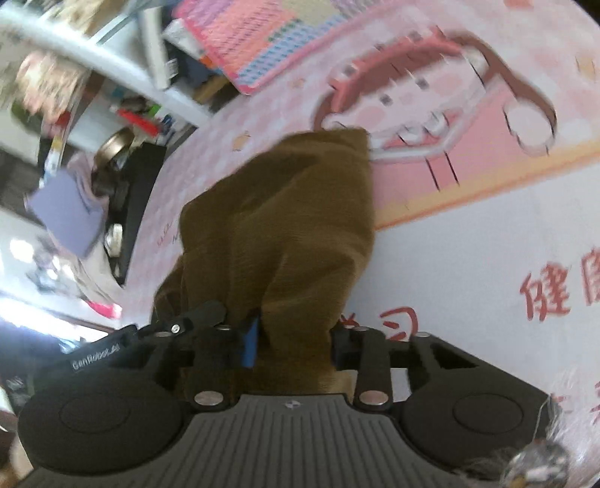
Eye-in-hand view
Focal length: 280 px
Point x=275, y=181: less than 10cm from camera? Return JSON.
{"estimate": false}
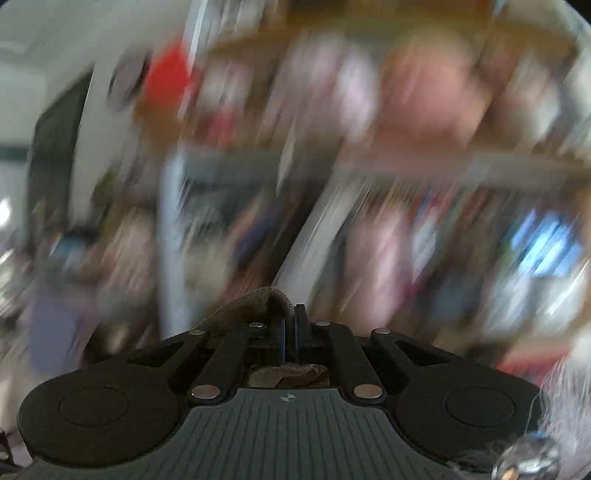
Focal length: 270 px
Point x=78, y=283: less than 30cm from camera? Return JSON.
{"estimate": false}
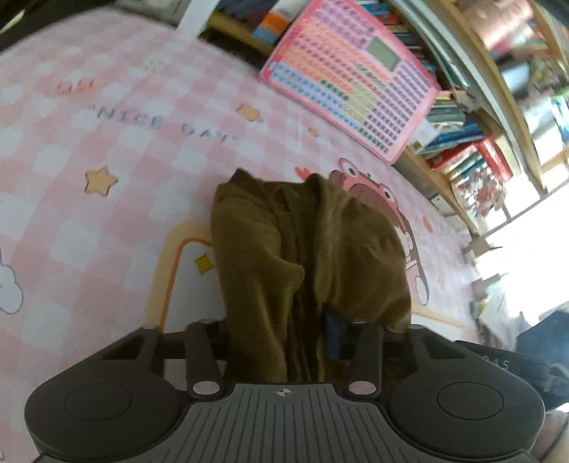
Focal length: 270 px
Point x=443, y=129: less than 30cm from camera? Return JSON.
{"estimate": false}
